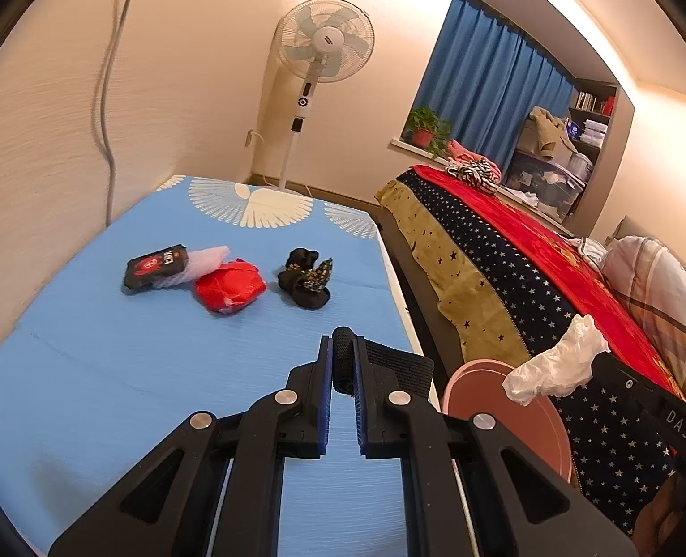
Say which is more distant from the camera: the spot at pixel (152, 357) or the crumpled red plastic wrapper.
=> the crumpled red plastic wrapper
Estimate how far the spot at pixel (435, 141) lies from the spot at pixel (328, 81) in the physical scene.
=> about 92 cm
